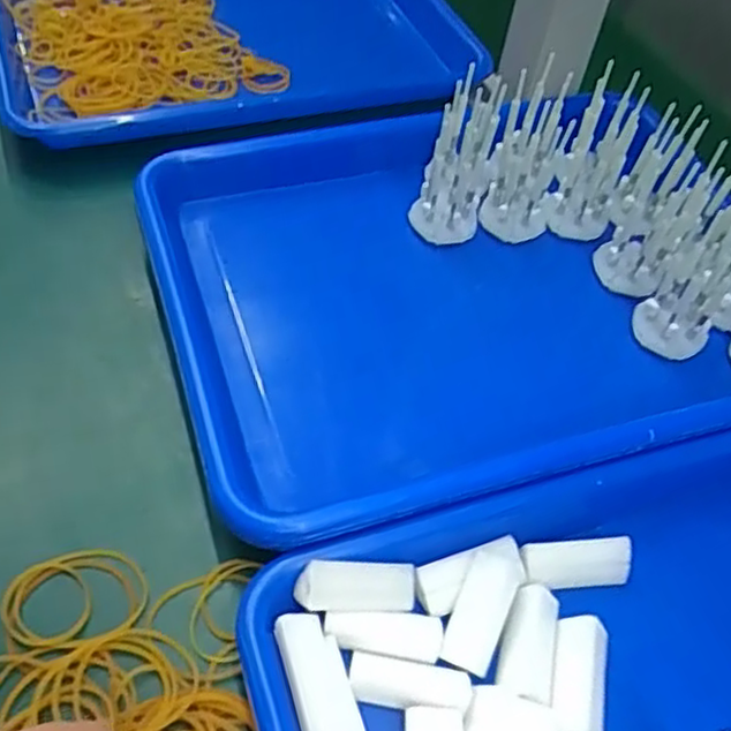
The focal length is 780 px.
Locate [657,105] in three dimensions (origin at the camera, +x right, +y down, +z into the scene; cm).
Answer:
(16.7, -14.9, 44.9)

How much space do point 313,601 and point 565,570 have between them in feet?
0.363

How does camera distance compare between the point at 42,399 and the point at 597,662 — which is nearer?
the point at 597,662

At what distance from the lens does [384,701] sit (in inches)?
11.49

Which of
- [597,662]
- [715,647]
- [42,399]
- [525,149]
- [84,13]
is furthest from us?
[84,13]

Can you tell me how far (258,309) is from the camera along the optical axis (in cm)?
41.4

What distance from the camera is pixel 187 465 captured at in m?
0.363

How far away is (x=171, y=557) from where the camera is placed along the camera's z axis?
0.334 metres

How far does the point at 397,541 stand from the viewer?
1.040ft

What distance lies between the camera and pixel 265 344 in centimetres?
39.7

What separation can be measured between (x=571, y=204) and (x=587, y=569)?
0.729 feet

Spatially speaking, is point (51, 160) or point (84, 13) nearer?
point (51, 160)

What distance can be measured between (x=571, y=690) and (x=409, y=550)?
80 millimetres

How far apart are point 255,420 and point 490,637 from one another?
14.0 centimetres

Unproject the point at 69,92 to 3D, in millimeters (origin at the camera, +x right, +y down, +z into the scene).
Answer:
(-195, -180, 517)

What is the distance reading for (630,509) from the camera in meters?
0.347

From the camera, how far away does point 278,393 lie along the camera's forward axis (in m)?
0.379

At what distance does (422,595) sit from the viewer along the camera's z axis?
31.5 centimetres

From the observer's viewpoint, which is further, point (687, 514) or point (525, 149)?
point (525, 149)

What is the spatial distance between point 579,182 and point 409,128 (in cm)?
10.7

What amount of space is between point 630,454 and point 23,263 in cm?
33.4

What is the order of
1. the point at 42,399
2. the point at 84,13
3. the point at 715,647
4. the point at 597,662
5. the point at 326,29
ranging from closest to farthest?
the point at 597,662 → the point at 715,647 → the point at 42,399 → the point at 84,13 → the point at 326,29

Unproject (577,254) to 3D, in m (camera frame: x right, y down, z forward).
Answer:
(0.123, -0.065, 0.457)
